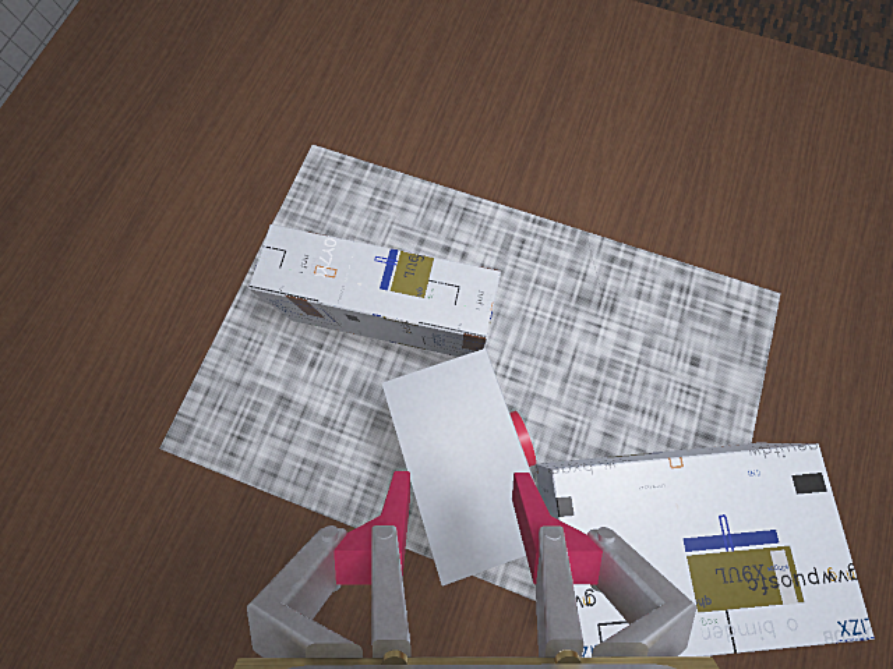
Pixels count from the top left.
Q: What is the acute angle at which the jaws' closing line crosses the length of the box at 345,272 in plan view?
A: 12°.
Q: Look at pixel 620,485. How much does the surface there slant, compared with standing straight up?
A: 90°.
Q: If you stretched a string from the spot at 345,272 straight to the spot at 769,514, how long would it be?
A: 27.9 cm.
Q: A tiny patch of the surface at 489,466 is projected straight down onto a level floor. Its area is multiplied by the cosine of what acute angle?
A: 0°.
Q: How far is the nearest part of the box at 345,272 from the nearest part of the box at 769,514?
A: 8.2 cm.
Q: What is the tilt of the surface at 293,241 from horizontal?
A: 0°.
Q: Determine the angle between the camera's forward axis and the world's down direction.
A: 14°.
